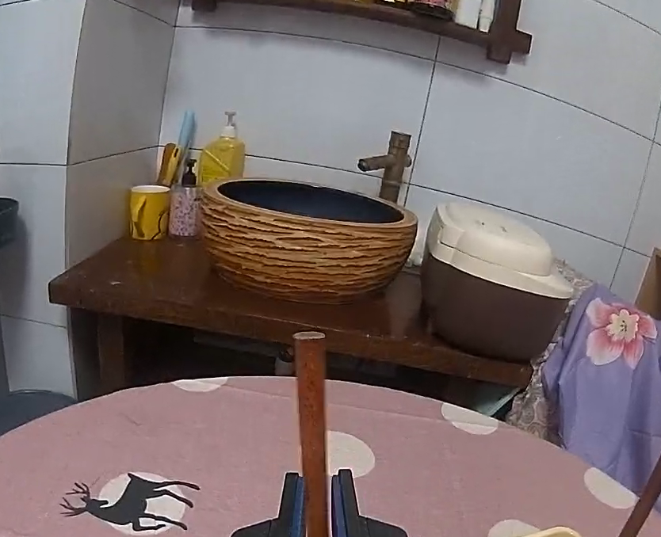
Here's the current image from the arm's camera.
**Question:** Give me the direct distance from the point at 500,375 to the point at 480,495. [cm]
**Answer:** Approx. 32.5 cm.

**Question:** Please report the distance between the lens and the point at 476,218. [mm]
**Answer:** Approx. 722 mm.

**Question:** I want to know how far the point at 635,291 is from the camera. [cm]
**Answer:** Approx. 113.7 cm.

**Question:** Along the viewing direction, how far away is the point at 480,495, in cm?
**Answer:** Approx. 40.2 cm.

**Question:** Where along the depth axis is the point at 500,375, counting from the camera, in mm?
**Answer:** Approx. 700 mm.

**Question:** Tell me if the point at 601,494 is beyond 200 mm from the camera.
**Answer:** Yes.

